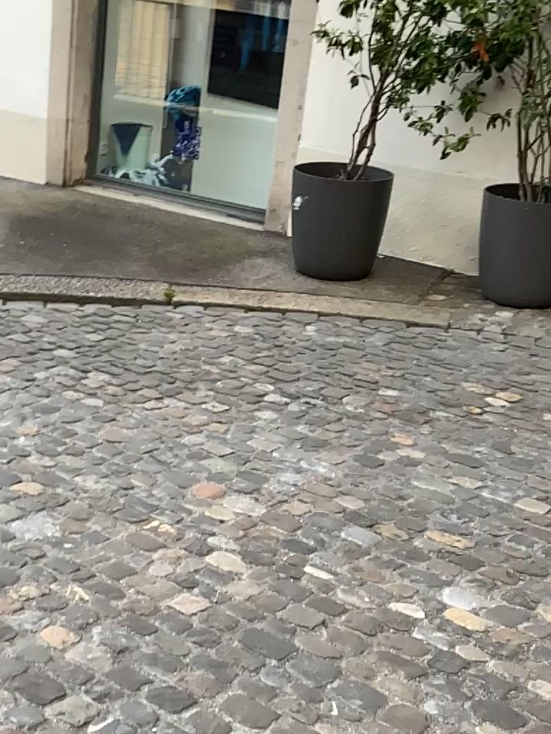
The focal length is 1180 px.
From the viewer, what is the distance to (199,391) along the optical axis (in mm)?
4492

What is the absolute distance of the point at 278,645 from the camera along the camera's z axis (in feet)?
9.06

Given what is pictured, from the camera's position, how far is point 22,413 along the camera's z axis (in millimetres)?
4126

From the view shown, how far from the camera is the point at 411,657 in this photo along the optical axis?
2.77 meters

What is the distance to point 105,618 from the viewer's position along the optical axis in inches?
110

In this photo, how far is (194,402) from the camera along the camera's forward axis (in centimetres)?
437

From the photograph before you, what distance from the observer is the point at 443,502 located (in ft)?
12.1

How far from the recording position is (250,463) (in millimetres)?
3841

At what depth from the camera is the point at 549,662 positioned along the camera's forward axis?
280 cm
